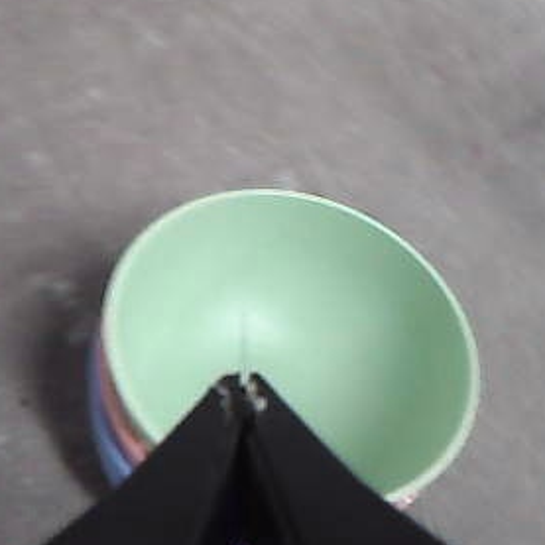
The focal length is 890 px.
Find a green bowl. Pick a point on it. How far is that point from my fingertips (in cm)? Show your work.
Where the fingertips would meet: at (240, 404), depth ≈ 13.3 cm
Green bowl: at (286, 286), depth ≈ 43.1 cm
Forward = object depth − fingertip depth = 43.1 − 13.3 = 29.8 cm
Right of the fingertips ≈ 2.2 cm
Down from the fingertips ≈ 0.3 cm
Distance = √(forward² + right² + down²) = √(29.8² + 2.2² + 0.3²) = 29.9 cm
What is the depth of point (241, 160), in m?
0.575
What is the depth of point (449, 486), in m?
0.466
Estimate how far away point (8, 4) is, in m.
0.606
